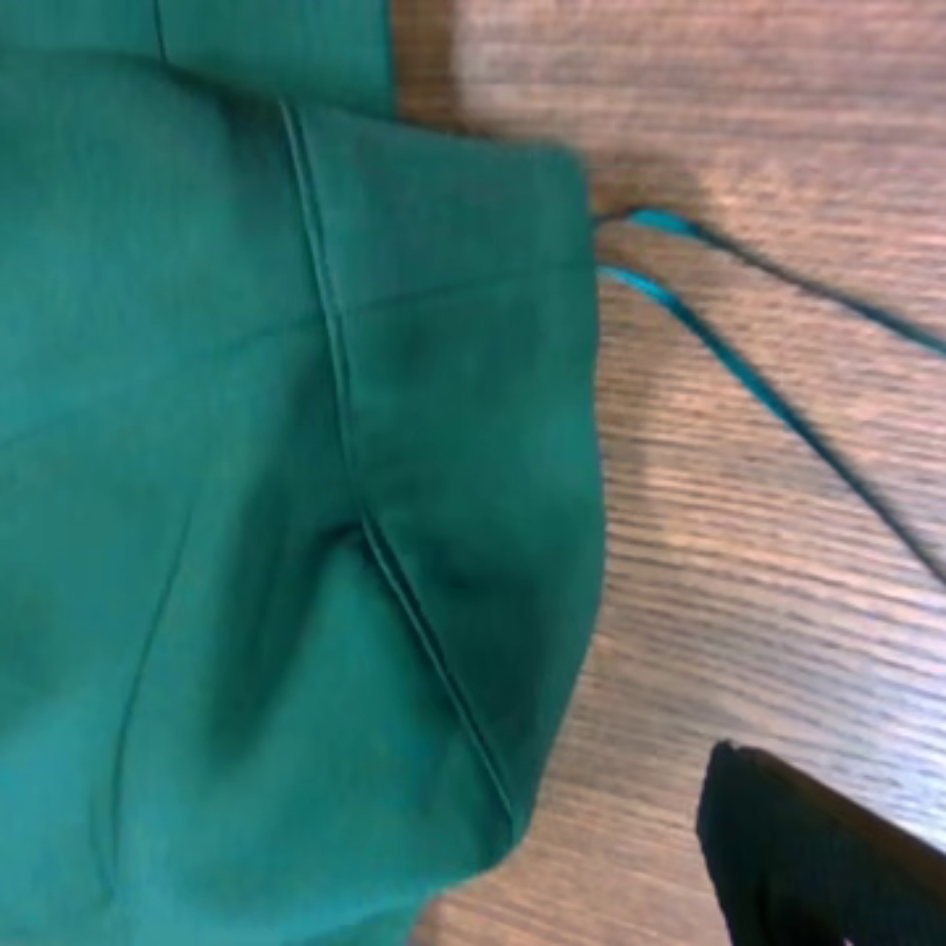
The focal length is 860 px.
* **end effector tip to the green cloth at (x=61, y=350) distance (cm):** 11.9
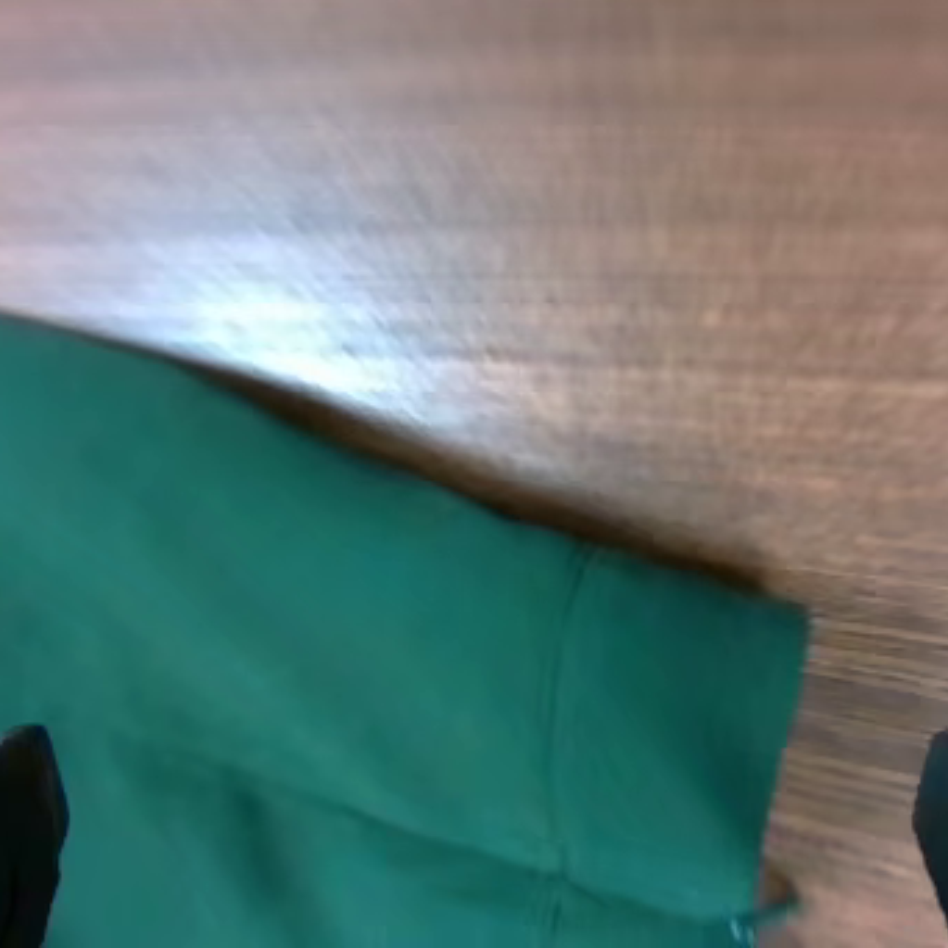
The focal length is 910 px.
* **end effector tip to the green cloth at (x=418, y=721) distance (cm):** 10.1
